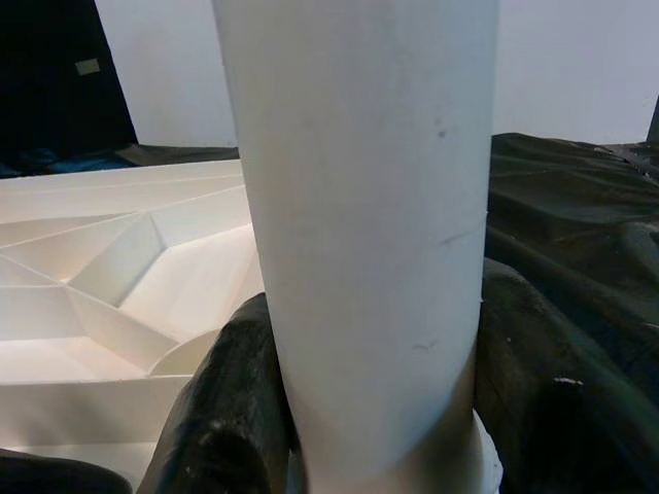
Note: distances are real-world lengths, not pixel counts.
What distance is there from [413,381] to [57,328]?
0.725 ft

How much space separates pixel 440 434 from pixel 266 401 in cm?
2.8

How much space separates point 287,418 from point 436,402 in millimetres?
24

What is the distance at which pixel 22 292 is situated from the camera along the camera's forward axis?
223mm

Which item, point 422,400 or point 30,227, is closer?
point 422,400

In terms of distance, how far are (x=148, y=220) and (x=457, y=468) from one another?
27.5cm

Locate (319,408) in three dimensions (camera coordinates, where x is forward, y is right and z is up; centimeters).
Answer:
(6.4, -0.1, -2.6)

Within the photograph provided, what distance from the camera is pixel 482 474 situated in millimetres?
74

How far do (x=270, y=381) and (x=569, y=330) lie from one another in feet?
0.148

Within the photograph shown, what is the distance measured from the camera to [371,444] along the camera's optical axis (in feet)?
0.211

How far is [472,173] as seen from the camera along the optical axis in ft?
0.182

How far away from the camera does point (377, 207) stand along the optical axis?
0.172ft

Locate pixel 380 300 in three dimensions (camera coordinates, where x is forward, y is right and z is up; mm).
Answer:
(55, 7, -8)

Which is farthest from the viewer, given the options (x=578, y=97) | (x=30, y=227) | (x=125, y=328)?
(x=578, y=97)

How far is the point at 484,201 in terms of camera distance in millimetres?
59

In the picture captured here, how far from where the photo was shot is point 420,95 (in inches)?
1.97

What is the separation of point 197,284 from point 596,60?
509 millimetres

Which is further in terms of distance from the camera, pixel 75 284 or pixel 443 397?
pixel 75 284

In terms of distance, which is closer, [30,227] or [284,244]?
[284,244]

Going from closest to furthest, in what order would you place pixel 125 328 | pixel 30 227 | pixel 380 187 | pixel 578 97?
pixel 380 187, pixel 125 328, pixel 30 227, pixel 578 97

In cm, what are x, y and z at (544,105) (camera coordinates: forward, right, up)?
(50.8, 26.3, 16.6)

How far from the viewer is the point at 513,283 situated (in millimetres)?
71

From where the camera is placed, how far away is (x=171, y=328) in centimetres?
21.8
